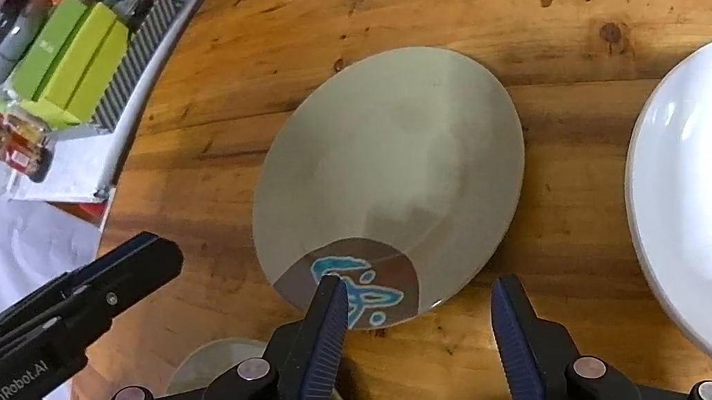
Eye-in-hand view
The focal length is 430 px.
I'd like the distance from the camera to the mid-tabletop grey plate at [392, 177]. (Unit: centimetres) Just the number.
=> 21.1
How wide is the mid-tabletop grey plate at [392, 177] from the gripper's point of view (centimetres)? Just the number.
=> 14.8
